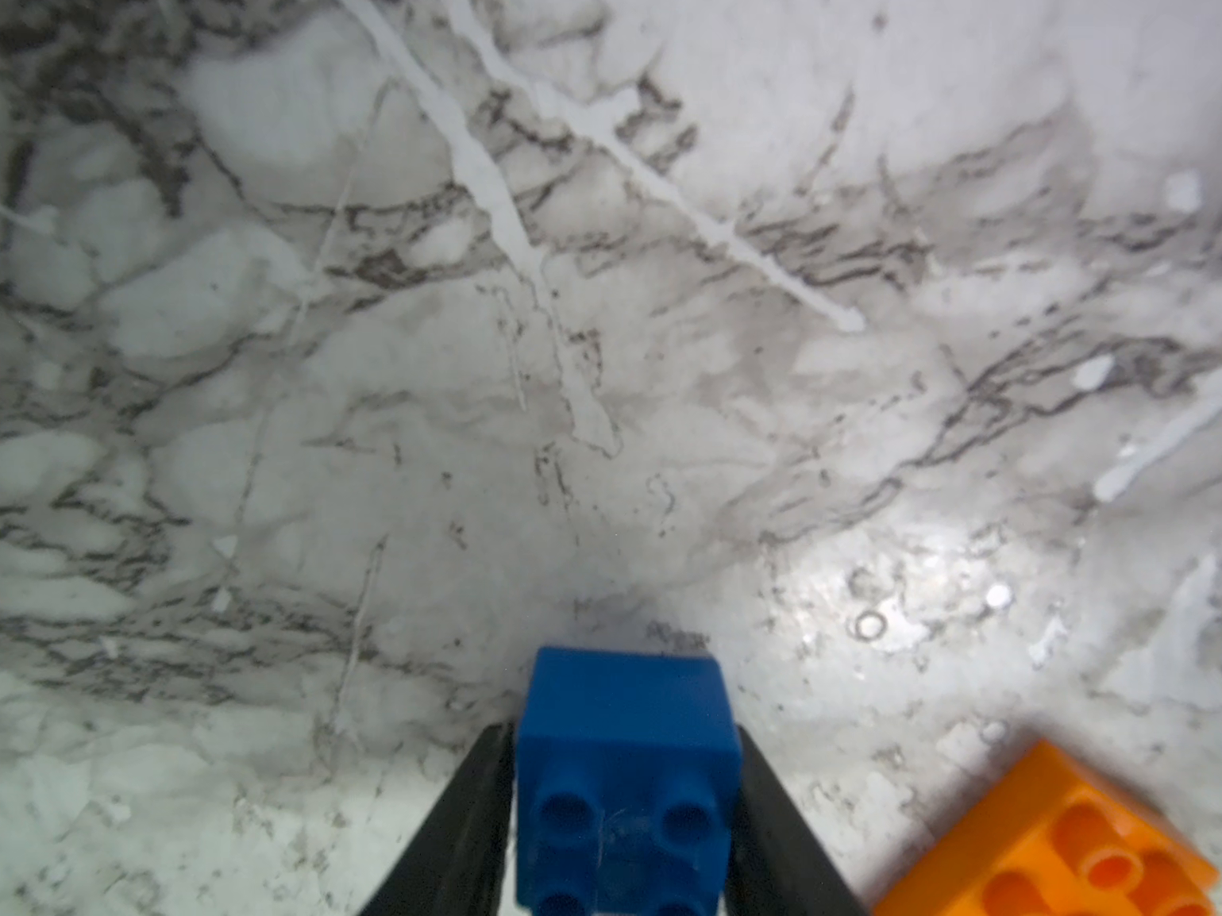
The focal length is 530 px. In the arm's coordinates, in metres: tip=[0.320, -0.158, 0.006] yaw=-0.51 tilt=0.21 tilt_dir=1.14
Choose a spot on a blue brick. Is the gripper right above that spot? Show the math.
Blue brick: at (628, 788)
Spot straight below the gripper: (603, 750)
Error right in the image ≈ 0.003 m
Error up in the image ≈ 0.014 m (measured parallel to the ground, though from here the point appears below the landing spot)
Image right, in the arm's axes = (cos(yaw), sin(yaw)) = (cos(-0.51), sin(-0.51)) = (0.873, -0.488)
Image up, in the arm's axes = (-sin(yaw), cos(yaw)) = (0.488, 0.873)
Move = error right * image right + error up * image up = 0.003 * (0.873, -0.488) + 0.014 * (0.488, 0.873) = (0.009, 0.011) m
Goal = tip + move = (0.320, -0.158) + (0.009, 0.011) = (0.329, -0.147) m
Length of the move = sqrt(0.009^2 + 0.011^2) = 0.014 m
Lined up (within 0.02 m)? 0.014 < 0.02, so yes
